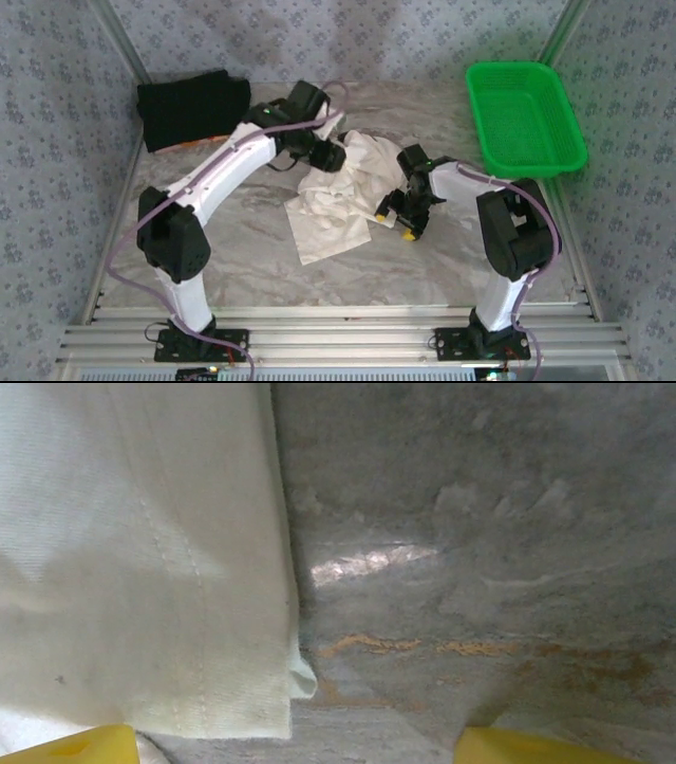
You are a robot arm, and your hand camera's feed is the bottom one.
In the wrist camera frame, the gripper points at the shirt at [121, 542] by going up.
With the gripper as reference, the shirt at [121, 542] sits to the left.
